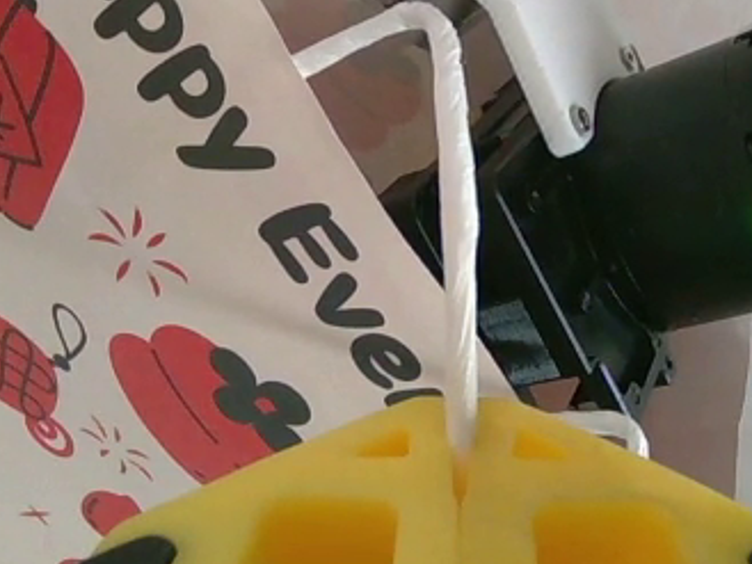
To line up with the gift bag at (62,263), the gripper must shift left.
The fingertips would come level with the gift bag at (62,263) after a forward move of 93 mm.
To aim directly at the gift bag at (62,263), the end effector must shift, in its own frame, down.
